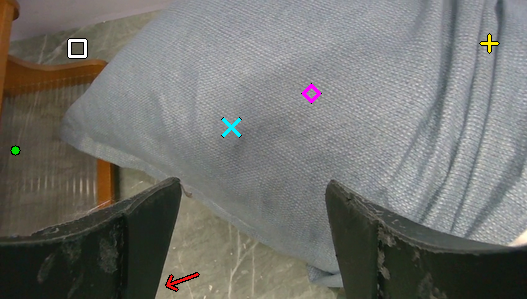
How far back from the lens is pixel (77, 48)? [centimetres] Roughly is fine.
48 cm
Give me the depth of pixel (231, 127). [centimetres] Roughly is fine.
22 cm
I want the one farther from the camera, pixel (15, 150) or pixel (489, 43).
pixel (15, 150)
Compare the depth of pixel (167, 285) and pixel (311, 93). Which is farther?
pixel (167, 285)
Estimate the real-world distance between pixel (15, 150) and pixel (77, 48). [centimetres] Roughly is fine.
20 cm
